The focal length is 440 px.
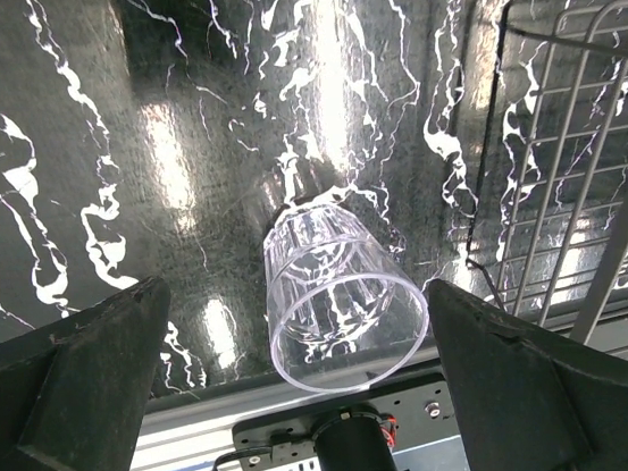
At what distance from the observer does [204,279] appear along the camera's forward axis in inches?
11.63

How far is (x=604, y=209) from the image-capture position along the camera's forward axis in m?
0.35

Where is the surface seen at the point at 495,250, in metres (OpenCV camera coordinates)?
(0.141, 0.011, 0.344)

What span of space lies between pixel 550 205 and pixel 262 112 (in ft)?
0.75

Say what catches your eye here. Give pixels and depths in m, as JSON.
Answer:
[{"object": "table", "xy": [170, 87], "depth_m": 0.225}]

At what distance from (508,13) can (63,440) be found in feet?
0.91

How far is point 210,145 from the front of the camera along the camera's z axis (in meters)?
0.25

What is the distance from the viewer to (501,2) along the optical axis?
24.1 cm

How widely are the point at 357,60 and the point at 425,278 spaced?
0.578 feet

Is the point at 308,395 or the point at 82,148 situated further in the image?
the point at 308,395

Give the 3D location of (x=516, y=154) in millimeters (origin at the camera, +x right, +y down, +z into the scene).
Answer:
(137, -55, 299)

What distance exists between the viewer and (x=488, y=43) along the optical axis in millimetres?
252

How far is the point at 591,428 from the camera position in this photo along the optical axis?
0.225ft

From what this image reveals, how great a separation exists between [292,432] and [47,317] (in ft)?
0.77

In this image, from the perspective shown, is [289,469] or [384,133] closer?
[384,133]

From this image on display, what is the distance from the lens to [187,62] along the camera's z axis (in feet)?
0.72

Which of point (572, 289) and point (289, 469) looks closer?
point (572, 289)

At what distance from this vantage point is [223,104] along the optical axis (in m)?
0.24
